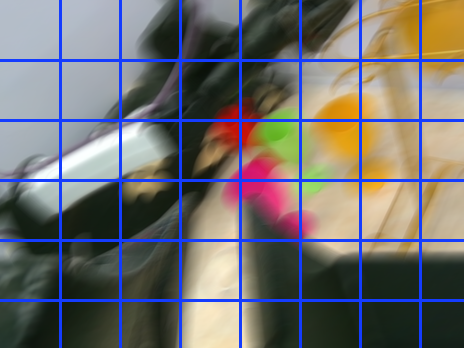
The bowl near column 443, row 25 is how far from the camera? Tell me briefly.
0.282 m, roughly.

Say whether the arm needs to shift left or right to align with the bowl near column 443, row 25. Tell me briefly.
The answer is right.

